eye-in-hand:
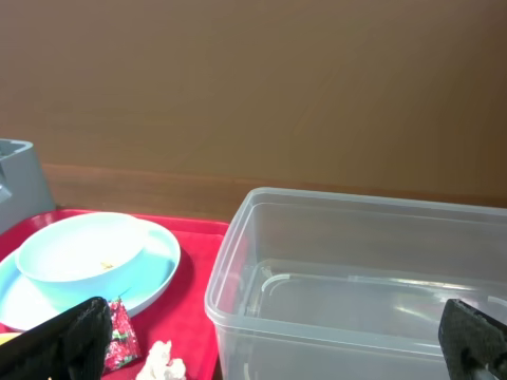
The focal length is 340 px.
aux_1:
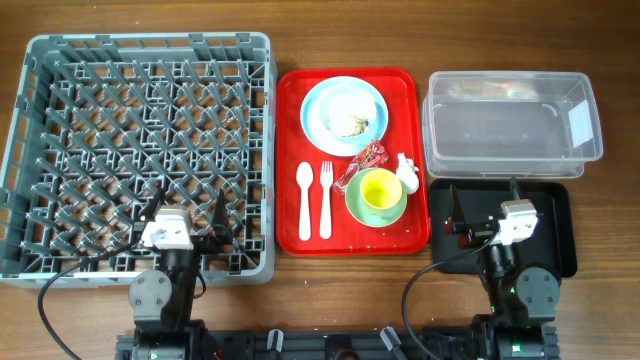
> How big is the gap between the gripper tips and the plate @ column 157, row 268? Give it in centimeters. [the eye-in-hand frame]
Looks like 31 centimetres.
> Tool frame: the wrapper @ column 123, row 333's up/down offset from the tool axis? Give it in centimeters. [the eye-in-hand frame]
I'd say 16 centimetres down.
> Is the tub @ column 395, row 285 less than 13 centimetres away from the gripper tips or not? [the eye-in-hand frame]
No
